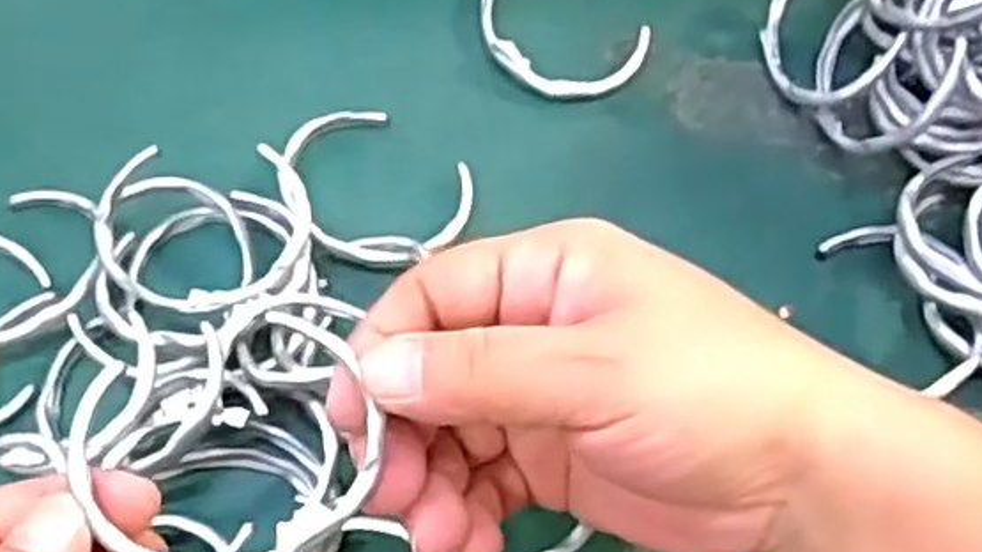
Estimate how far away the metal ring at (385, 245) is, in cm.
35.5
